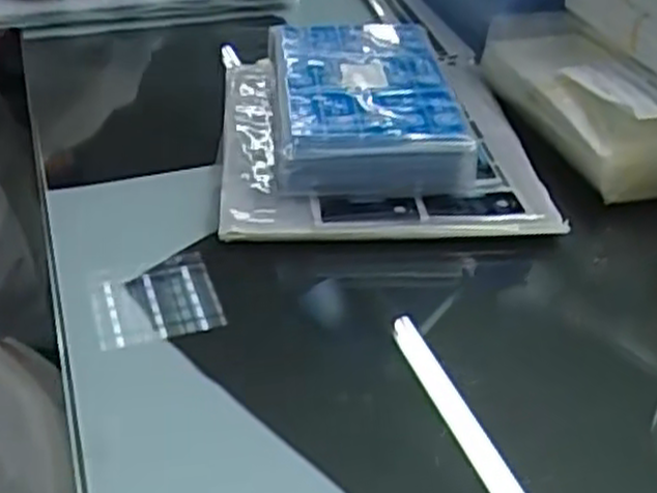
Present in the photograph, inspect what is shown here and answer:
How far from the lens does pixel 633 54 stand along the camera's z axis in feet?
1.83

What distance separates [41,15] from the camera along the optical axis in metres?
0.75

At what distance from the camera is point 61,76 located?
84.5 centimetres

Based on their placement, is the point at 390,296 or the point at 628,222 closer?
the point at 628,222

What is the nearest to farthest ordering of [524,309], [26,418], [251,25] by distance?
1. [26,418]
2. [251,25]
3. [524,309]

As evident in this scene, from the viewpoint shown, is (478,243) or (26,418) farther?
(26,418)

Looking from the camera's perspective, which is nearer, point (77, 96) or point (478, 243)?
point (478, 243)

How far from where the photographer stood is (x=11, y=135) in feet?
2.92

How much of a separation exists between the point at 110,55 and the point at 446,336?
3.400 feet

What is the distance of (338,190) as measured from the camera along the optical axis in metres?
0.50

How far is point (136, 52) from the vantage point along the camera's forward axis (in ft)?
2.82

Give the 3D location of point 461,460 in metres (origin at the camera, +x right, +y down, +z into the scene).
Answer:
(0.254, 0.407, 1.565)

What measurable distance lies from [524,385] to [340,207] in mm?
1200

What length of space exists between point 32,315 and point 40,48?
30.6 cm

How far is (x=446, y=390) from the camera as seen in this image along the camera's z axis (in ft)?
4.96

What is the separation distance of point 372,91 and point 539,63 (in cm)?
21.6

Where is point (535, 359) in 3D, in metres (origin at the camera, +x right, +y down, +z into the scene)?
(0.401, 0.220, 1.589)

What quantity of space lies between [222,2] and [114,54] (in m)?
0.12

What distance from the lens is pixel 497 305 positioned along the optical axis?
5.301 feet

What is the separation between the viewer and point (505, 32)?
64.9 cm

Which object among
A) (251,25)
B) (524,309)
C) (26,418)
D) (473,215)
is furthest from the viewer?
(524,309)

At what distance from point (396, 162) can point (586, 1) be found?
0.830ft

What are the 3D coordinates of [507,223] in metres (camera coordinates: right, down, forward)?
(0.106, -0.014, 0.485)
